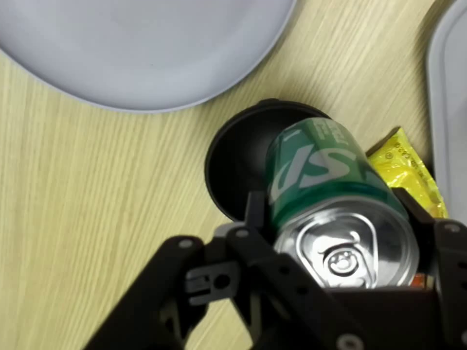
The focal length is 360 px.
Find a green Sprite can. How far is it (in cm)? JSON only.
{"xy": [339, 214], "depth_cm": 13.2}
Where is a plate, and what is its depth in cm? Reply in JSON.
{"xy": [138, 55], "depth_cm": 29.6}
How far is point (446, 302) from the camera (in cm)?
8.0
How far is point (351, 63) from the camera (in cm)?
31.0
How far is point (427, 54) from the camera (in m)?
0.294
